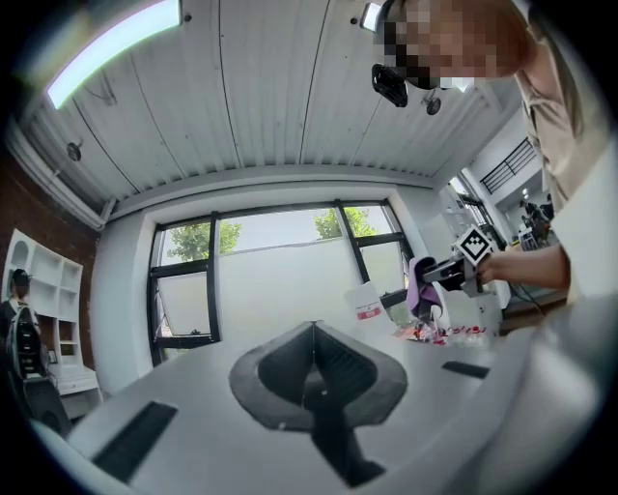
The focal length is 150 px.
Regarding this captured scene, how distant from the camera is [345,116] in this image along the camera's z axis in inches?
47.85

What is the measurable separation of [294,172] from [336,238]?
995 millimetres

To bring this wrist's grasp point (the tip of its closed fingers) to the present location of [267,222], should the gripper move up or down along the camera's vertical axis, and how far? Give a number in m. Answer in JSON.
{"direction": "up", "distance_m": 0.392}

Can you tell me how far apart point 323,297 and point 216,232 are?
152.9 cm

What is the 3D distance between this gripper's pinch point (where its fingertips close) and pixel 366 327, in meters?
1.175

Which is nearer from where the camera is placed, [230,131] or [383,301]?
[230,131]

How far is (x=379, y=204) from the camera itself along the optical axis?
227.2 cm

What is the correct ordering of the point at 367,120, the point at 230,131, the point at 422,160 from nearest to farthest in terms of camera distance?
the point at 230,131, the point at 367,120, the point at 422,160

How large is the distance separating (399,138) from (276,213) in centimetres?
199.5

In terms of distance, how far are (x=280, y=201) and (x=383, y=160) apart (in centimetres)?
166.4

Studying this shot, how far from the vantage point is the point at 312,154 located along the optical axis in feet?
5.343

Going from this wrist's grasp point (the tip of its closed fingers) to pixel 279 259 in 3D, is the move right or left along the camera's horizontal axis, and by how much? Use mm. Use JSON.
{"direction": "left", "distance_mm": 381}

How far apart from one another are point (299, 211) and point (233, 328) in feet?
5.547

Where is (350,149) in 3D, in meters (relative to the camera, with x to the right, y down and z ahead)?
(0.505, -1.274, 1.635)

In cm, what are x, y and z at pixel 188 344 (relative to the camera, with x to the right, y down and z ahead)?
(-129.7, 102.8, 110.6)

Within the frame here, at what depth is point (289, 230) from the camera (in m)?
1.888

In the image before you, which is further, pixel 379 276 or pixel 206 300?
pixel 379 276

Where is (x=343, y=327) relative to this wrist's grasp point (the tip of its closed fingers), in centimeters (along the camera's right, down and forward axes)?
(36.4, 85.5, 142.0)

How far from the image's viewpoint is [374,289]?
1.144 metres

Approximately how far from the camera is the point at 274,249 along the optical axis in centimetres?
174.3

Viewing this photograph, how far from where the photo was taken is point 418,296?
0.318 meters

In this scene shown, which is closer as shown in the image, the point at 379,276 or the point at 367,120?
the point at 367,120

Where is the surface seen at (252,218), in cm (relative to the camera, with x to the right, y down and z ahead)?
(-79.1, -39.5, 187.7)

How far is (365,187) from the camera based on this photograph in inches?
75.47

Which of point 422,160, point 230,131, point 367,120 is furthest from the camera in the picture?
point 422,160

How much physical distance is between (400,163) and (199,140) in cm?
276.0

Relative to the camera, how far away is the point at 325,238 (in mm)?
1922
